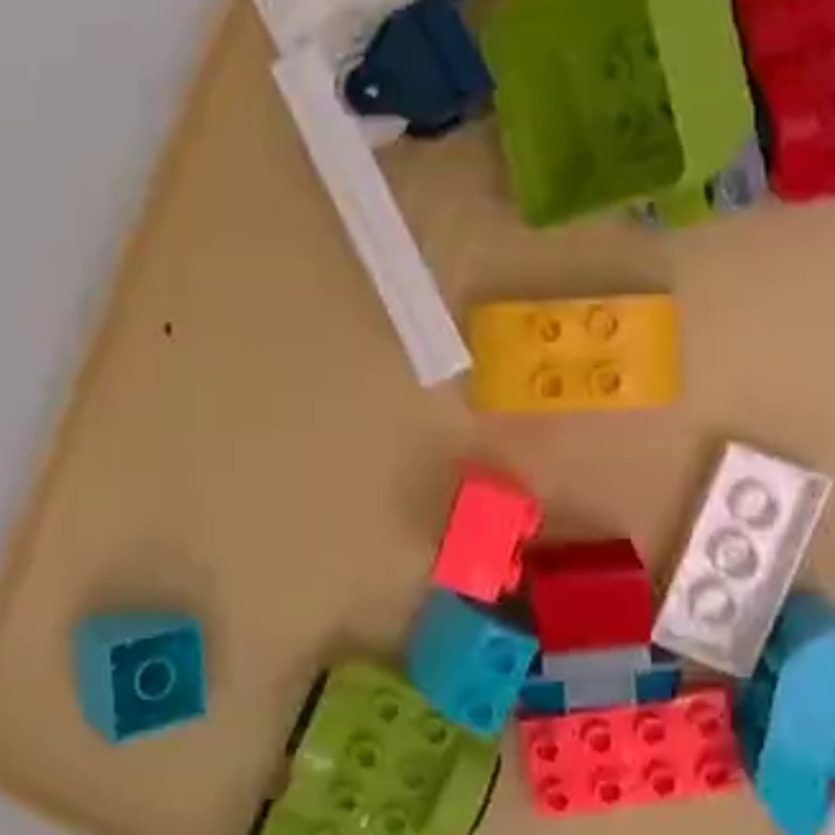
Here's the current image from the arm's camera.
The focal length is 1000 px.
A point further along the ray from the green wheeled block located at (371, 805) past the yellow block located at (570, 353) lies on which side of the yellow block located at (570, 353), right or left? Right.
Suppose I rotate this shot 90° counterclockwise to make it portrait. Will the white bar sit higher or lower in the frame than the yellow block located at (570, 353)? Lower.
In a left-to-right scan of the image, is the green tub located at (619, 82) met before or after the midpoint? After.
